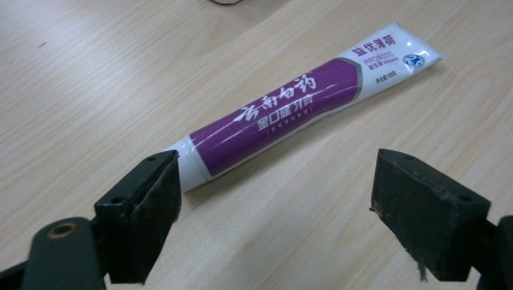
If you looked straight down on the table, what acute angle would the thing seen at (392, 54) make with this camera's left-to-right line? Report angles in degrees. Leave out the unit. 31
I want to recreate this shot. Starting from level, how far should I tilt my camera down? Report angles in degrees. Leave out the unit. 60
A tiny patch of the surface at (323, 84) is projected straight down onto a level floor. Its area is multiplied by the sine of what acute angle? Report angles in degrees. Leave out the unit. 68
